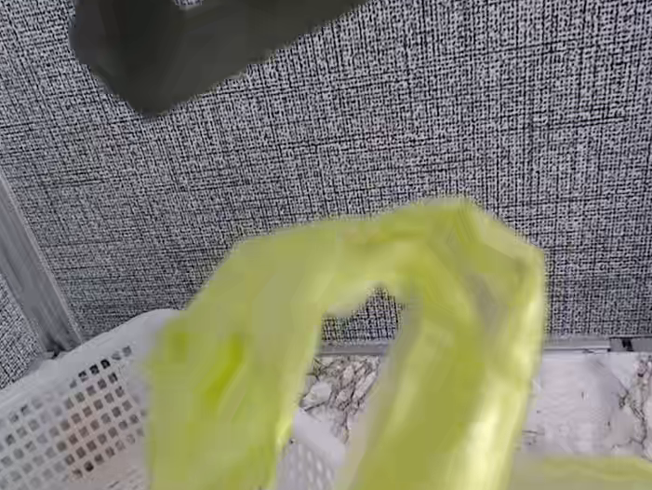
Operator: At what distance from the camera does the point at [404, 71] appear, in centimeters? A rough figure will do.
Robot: 55 cm
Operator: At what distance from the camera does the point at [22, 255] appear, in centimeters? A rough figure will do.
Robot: 69 cm
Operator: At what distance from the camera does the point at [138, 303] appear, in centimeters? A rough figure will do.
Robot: 71 cm
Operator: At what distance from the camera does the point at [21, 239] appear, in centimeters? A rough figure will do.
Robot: 68 cm
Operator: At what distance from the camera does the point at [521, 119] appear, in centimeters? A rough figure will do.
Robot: 55 cm
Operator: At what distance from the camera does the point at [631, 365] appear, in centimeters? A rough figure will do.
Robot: 54 cm
